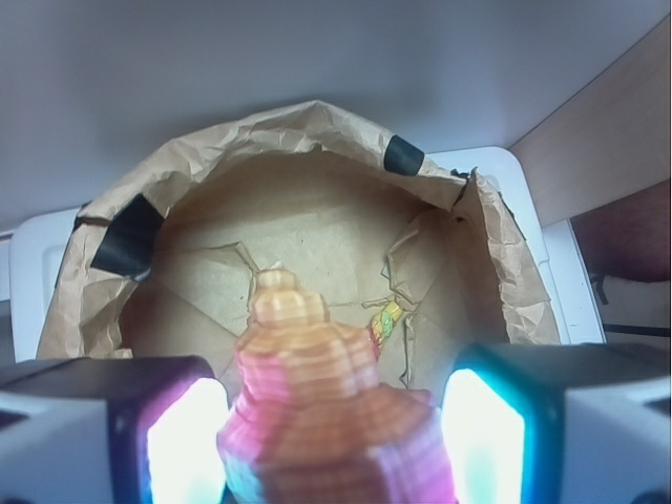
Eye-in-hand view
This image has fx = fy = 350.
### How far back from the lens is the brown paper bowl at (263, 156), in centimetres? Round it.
20cm

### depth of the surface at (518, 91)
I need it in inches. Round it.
8in

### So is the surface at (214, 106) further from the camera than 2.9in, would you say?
Yes

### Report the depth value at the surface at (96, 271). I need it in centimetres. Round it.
15cm

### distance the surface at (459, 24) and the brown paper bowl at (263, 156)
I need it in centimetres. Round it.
12cm

